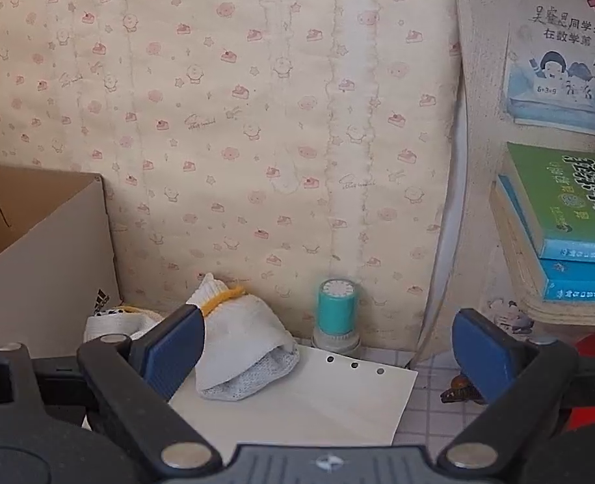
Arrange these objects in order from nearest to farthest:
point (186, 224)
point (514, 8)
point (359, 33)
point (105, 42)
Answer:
1. point (514, 8)
2. point (359, 33)
3. point (105, 42)
4. point (186, 224)

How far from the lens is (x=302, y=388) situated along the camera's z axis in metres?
0.32

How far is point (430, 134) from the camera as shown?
0.27m

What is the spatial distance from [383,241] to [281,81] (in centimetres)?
12.2

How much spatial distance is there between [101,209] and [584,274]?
1.059 feet

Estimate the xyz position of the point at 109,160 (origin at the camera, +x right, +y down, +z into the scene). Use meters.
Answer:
(-0.140, -0.058, 0.338)

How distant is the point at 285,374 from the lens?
1.045 feet

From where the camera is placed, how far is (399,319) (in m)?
0.34

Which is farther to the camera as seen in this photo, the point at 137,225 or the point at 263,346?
the point at 137,225

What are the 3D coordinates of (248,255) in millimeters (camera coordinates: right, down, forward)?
(-36, 10, 351)

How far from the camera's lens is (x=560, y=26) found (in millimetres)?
205

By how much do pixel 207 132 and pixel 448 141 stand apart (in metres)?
0.15

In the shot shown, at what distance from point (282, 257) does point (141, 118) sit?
0.454 feet

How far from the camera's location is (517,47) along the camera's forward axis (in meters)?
0.22

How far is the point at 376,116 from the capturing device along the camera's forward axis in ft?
0.89

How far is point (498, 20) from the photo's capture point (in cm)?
21.4

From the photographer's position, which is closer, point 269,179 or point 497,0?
point 497,0

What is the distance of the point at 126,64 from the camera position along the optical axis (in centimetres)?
29.6

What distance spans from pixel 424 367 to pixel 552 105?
0.20 m

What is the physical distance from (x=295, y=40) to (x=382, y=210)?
11.8 cm

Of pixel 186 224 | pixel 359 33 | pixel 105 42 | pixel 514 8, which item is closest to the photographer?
pixel 514 8

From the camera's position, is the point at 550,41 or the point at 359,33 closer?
the point at 550,41

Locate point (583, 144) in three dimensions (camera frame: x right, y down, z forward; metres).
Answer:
(0.158, -0.052, 0.231)
